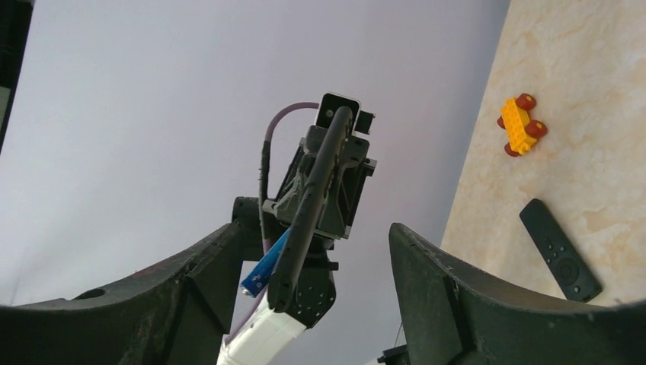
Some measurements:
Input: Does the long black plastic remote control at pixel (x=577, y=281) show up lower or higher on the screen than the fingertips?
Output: lower
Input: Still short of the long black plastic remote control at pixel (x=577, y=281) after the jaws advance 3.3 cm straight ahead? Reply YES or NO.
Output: YES
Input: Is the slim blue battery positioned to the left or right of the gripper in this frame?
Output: left
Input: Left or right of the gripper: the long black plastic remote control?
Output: right
